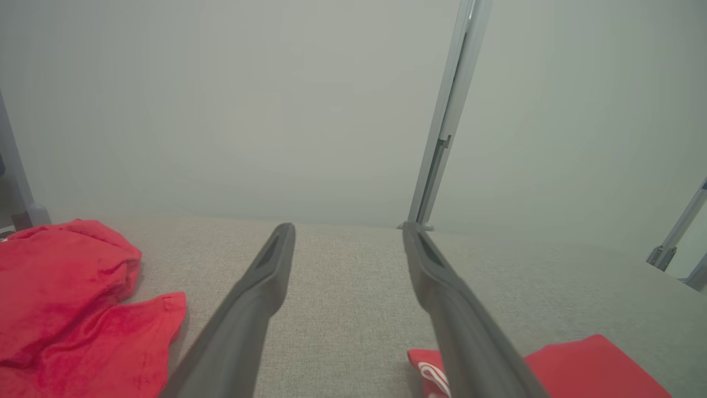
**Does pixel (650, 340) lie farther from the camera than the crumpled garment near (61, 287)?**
yes

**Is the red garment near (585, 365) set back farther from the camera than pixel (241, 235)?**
no

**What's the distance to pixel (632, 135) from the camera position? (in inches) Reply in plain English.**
The estimated depth of pixel (632, 135) from the camera is 29.4 in.

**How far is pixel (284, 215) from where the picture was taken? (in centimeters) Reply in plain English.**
Pixel (284, 215) lies at roughly 72.3 cm from the camera.

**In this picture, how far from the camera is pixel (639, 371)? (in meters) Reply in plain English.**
The range from the camera to pixel (639, 371) is 0.217 m.

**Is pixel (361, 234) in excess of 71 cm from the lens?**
no

